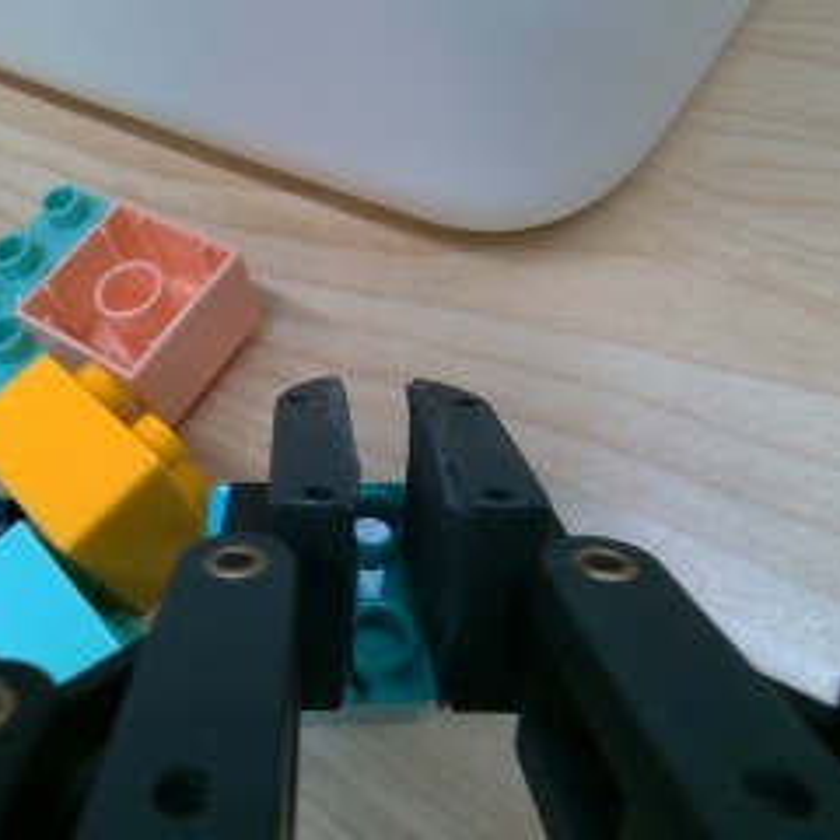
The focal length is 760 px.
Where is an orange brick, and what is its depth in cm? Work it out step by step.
Position in the image: (85, 474)
Endpoints: (41, 534), (128, 424)
Size in pixels = √((128 - 41)² + (534 - 424)²) = 140 px
True size ≈ 2.0 cm
Depth = focal length × true size / size in pixels = 760 × 2.0 / 140 = 10.9 cm
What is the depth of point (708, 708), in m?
0.054
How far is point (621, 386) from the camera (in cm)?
13.8
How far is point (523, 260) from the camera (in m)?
0.156
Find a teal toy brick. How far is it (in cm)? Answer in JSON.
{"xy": [379, 649], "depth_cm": 9.1}
